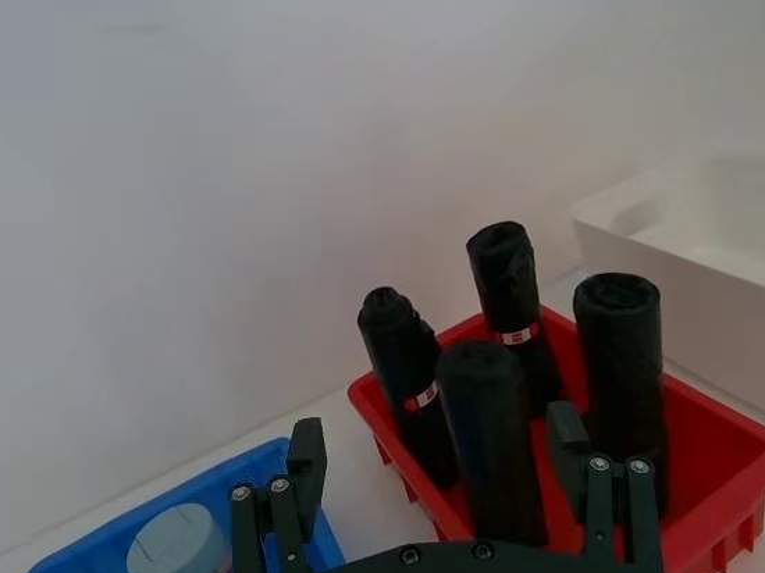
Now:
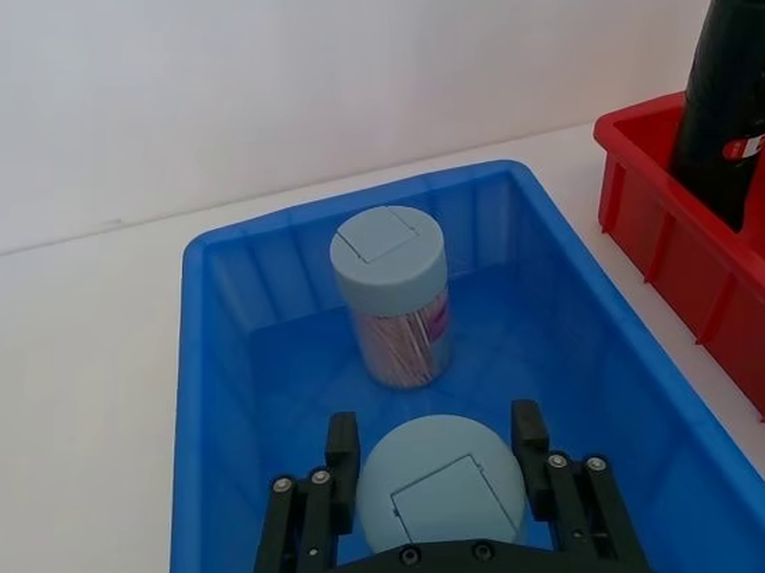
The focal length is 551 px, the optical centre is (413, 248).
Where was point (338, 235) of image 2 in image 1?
[136, 542]
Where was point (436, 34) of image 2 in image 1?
[236, 340]
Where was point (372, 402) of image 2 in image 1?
out of view
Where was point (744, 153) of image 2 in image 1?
[420, 404]
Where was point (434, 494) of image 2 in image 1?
out of view
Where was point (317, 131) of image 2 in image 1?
[158, 432]
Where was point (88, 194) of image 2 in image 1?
out of view
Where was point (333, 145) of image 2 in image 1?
[174, 438]
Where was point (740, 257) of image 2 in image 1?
[421, 485]
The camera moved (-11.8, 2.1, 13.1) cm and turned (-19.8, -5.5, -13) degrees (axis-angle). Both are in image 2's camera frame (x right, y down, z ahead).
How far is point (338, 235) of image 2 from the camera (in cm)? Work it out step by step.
Match in image 1: (136, 542)
Lens distortion: small
Corrected for the turn = (136, 542) rotated by (19.8, 5.5, 13) degrees = (190, 270)
Parallax in x = 190 − 338 = -148 px
Pixels from centre = 190 − 413 = -223 px
Depth = (focal length × move right − pixels from centre × move ahead) / parallax = (551 × (-11.8) − (-223) × 13.1) / (-148) = (-6501.8 − (-2921.3)) / (-148) = -3580.5 / (-148) = 24.2 cm
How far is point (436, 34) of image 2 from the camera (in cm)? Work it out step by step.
Match in image 1: (236, 340)
Lens distortion: small
Corrected for the turn = (236, 340) rotated by (19.8, 5.5, 13) degrees = (297, 113)
Parallax in x = 297 − 436 = -139 px
Pixels from centre = 297 − 413 = -116 px
Depth = (focal length × move right − pixels from centre × move ahead) / parallax = (551 × (-11.8) − (-116) × 13.1) / (-139) = (-6501.8 − (-1519.6)) / (-139) = -4982.2 / (-139) = 35.8 cm
